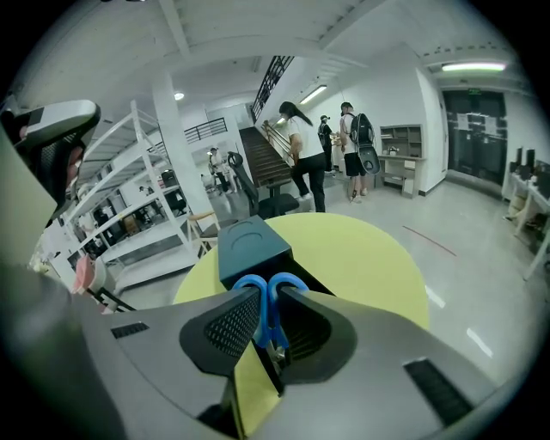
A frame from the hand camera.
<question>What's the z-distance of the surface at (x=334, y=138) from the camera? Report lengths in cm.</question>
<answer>around 285 cm</answer>
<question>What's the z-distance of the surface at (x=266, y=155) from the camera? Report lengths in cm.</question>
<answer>around 410 cm</answer>
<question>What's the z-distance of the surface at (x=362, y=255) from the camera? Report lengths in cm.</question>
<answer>around 26 cm</answer>
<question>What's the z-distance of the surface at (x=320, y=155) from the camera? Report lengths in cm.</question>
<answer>around 134 cm</answer>
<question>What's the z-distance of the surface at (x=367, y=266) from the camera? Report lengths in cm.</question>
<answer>around 23 cm</answer>
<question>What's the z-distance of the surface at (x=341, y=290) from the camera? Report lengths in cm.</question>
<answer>around 21 cm</answer>
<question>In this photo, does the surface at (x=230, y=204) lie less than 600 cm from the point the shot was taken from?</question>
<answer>yes</answer>
